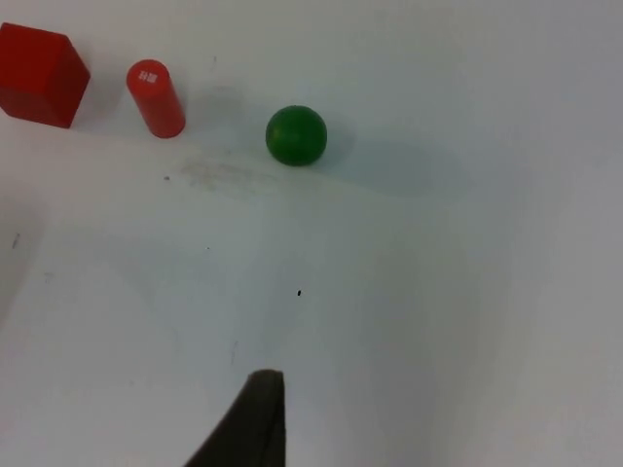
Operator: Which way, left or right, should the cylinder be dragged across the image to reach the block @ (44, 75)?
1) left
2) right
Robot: 1
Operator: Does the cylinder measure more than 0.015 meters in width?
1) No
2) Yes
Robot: 2
